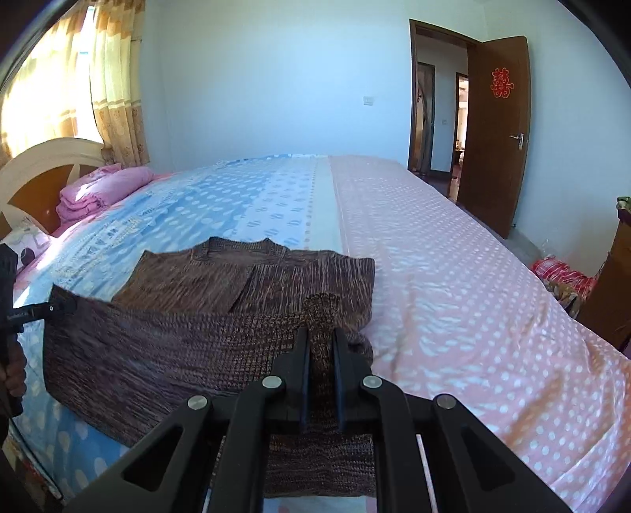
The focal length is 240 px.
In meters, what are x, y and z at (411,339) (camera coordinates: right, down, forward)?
(0.104, 0.075, 0.246)

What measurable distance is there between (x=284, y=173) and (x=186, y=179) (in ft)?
1.835

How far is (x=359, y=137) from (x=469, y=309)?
2.189 meters

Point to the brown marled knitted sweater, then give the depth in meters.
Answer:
[221,299], 0.305 meters

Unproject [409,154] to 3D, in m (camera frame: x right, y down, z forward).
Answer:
(0.909, -1.167, 2.092)

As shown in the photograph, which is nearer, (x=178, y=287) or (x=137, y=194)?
(x=178, y=287)

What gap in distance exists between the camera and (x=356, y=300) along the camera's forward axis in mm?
293

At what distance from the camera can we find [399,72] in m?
1.605

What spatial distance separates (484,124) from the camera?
1696 millimetres

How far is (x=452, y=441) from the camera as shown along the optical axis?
1.84 inches

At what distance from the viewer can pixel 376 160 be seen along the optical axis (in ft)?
3.954

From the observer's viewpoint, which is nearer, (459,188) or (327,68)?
(327,68)

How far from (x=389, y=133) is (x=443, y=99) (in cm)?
225.7

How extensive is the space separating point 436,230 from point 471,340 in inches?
11.86

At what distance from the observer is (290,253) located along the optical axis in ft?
1.286

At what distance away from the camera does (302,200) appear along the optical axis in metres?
0.624

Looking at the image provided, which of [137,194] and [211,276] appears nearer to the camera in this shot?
[211,276]

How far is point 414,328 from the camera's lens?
10.18 inches

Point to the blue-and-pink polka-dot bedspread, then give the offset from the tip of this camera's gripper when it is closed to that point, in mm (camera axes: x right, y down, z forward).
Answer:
(453, 276), offset (210, -29, 206)
